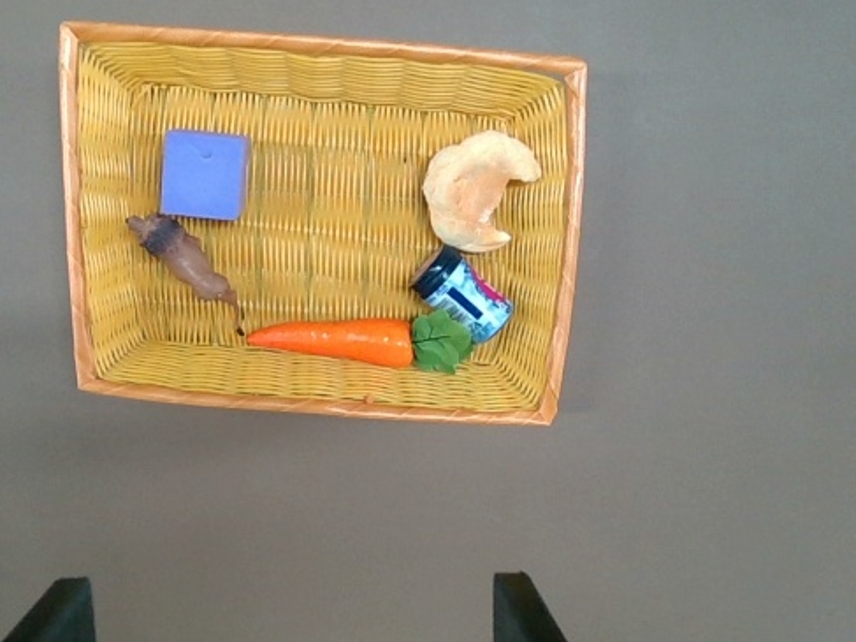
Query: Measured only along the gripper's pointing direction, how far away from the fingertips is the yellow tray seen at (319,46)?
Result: 36.2cm.
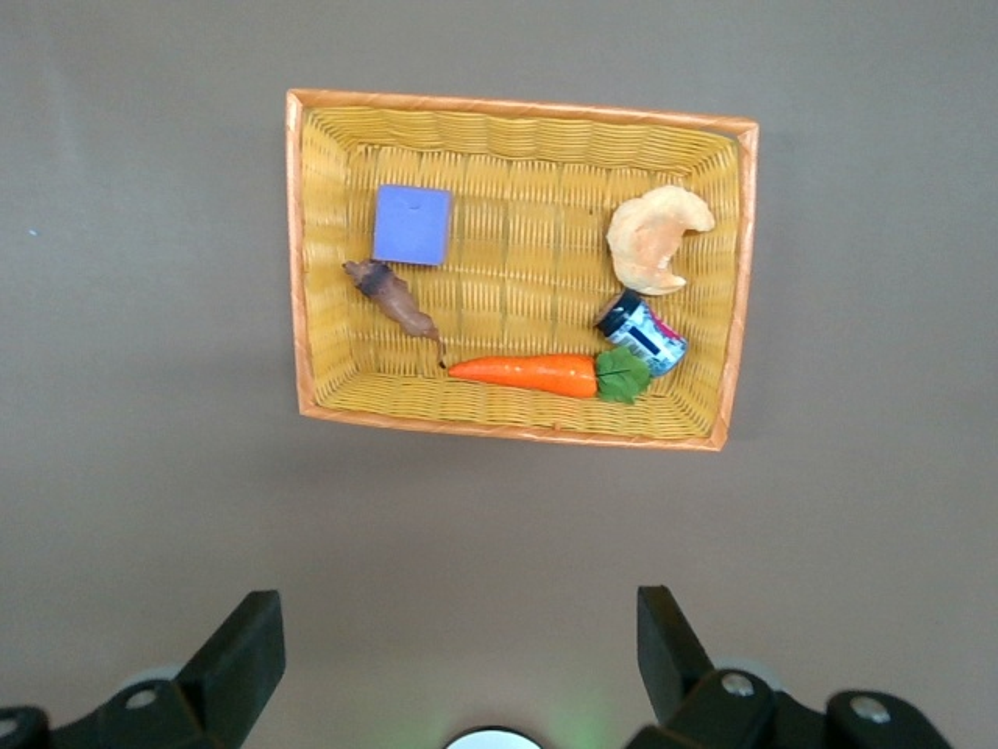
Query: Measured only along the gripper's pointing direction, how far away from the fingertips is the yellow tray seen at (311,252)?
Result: 38.5cm.
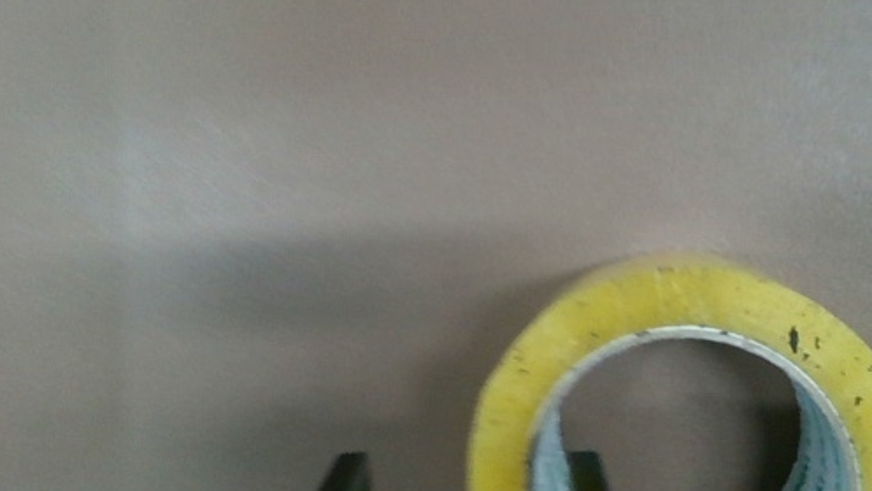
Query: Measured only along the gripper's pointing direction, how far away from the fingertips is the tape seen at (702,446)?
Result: 3.8cm.
